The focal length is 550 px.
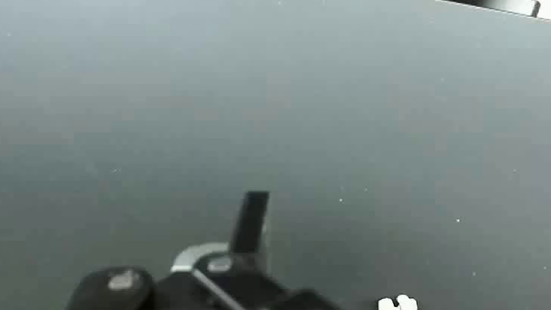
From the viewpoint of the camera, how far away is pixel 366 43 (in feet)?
1.771

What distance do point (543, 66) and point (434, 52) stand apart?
4.13 inches

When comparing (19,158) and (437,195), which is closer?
(437,195)

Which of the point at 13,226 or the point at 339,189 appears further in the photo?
the point at 13,226

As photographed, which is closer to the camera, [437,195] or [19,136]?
[437,195]

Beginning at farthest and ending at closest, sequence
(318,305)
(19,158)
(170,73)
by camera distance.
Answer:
(19,158) > (170,73) > (318,305)

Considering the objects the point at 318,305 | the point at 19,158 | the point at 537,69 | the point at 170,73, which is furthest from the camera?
the point at 19,158

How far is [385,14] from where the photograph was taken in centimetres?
53.3

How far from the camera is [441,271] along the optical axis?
56.3 cm

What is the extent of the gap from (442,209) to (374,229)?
7.2 cm

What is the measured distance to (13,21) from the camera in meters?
0.590

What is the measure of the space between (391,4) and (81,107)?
0.336 metres

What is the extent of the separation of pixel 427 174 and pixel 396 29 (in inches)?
5.85

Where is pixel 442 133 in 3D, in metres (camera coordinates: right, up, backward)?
(0.167, 0.022, -0.543)

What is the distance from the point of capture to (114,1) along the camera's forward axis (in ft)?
1.873

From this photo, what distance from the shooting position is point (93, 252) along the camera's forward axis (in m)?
0.619

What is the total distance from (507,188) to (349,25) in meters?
0.228

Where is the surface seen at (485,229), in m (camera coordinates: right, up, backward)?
(0.214, -0.076, -0.550)

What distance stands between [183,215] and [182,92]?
0.131 meters

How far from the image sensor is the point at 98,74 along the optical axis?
58.7 centimetres

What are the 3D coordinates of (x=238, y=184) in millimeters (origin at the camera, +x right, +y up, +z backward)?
(-37, -31, -582)

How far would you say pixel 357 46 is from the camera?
542 mm

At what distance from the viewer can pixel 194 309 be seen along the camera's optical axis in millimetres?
113
